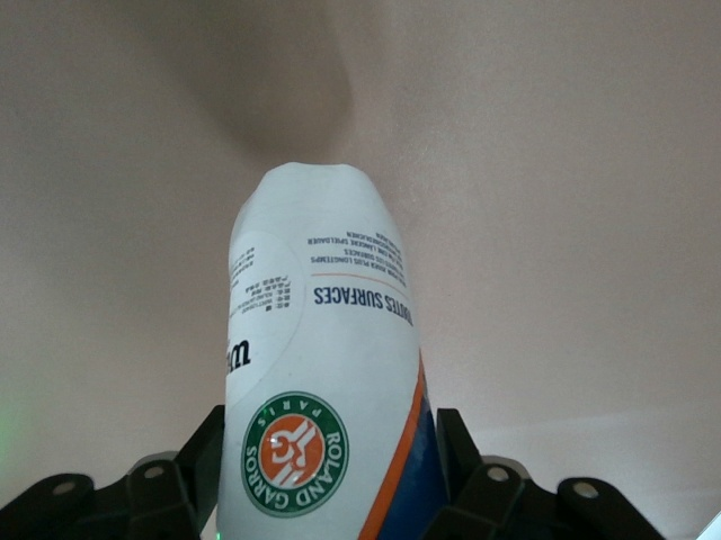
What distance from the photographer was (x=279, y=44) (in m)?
0.212

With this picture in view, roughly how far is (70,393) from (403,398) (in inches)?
14.75

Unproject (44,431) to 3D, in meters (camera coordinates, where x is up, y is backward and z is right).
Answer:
(-0.149, -0.410, -0.303)

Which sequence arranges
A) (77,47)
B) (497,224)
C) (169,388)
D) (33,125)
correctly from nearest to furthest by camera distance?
(77,47), (33,125), (497,224), (169,388)

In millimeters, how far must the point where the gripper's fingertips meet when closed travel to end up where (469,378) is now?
260

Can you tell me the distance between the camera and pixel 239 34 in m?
0.208

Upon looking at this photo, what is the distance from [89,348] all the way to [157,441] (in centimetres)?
14.6

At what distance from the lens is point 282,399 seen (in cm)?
11.2

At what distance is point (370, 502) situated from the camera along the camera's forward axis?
0.103 metres

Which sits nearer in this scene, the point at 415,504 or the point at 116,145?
the point at 415,504

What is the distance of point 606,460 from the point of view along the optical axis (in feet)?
1.729

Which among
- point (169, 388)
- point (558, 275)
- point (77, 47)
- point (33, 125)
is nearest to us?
point (77, 47)

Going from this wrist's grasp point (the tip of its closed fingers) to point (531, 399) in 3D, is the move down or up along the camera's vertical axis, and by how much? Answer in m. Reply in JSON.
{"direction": "down", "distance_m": 0.062}

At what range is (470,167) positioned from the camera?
0.859ft

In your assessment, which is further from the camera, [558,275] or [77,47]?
[558,275]

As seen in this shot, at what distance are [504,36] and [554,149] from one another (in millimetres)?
74

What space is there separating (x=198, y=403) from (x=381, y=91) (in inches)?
12.44

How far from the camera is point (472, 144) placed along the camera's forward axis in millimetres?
253

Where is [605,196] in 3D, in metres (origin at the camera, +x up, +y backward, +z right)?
(0.051, -0.281, 0.156)

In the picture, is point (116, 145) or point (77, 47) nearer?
point (77, 47)

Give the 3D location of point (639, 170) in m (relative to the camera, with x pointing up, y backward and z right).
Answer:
(0.065, -0.270, 0.172)

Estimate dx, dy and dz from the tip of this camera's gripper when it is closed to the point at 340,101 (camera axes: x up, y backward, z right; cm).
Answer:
(15.5, -6.8, -0.2)

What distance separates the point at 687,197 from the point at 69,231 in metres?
0.399

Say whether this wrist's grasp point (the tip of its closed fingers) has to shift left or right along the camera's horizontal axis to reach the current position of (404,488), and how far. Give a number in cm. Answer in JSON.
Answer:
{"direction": "right", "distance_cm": 2.1}

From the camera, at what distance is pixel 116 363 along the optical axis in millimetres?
355

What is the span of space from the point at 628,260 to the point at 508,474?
0.878ft

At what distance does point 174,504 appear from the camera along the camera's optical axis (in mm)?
94
